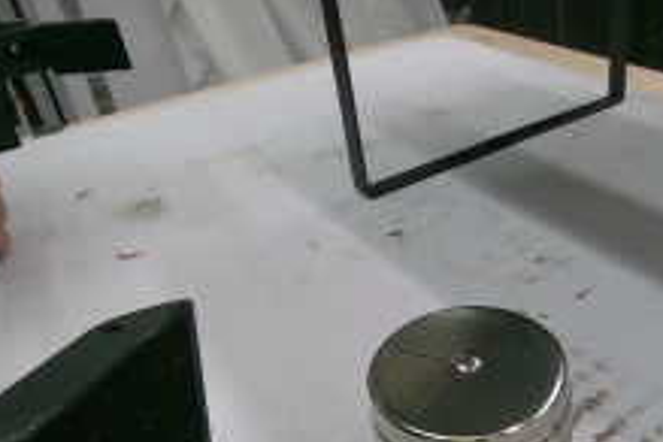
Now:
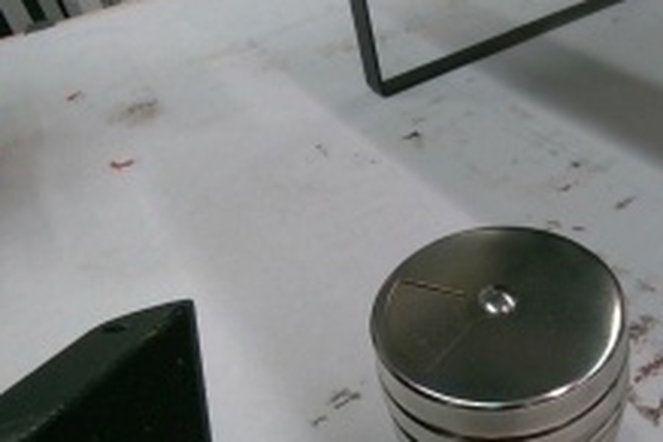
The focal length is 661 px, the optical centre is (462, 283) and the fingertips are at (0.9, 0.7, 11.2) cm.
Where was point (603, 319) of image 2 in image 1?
[550, 375]
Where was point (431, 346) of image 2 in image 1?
[416, 396]
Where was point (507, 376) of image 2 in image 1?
[474, 417]
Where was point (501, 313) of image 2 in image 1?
[470, 371]
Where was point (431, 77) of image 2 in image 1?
[412, 182]
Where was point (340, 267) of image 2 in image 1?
[330, 349]
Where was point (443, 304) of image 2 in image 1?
[425, 365]
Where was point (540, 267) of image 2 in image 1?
[501, 337]
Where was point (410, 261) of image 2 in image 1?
[397, 334]
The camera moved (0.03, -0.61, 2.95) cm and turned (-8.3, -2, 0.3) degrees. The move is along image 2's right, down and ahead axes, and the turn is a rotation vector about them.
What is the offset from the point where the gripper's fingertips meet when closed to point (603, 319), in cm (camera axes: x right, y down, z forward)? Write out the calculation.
Match in image 1: (550, 375)
Lens distortion: small
Without the rotation = (550, 375) rotated by (8.3, 2, -0.3) degrees = (573, 278)
Shift in y = 278 - 319 = -41 px
Pixels from centre = 278 - 283 = -5 px
Depth = (focal length * move down - pixels from centre * move ahead) / shift = (661 * (-0.61) - (-5) * 2.95) / (-41) = (-403.21 - (-14.75)) / (-41) = -388.46 / (-41) = 9.5 cm
Right of the camera = (x - centre x) * depth / focal length = (603 - 462) * 9.5 / 661 = 2.0 cm
Down from the camera = (y - centre y) * depth / focal length = (319 - 283) * 9.5 / 661 = 0.5 cm
Offset = (right, down, depth) - fingertips = (2.0, 0.5, 9.5) - (0.9, 0.7, 11.2) = (1.1, -0.2, -1.7) cm
Is that point where the fingertips would close? yes
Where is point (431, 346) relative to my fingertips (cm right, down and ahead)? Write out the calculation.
Match in image 1: (416, 396)
Lens distortion: small
Without the rotation = (416, 396) rotated by (8.3, 2, -0.3) degrees = (440, 299)
Shift in y = 299 - 346 = -47 px
Pixels from centre = 299 - 283 = 16 px
Depth = (focal length * move down - pixels from centre * move ahead) / shift = (661 * (-0.61) - 16 * 2.95) / (-47) = (-403.21 - 47.2) / (-47) = -450.41 / (-47) = 9.6 cm
Right of the camera = (x - centre x) * depth / focal length = (431 - 462) * 9.6 / 661 = -0.5 cm
Down from the camera = (y - centre y) * depth / focal length = (346 - 283) * 9.6 / 661 = 0.9 cm
Offset = (right, down, depth) - fingertips = (-0.5, 0.9, 9.6) - (0.9, 0.7, 11.2) = (-1.4, 0.2, -1.6) cm
Is that point where the fingertips would close? yes
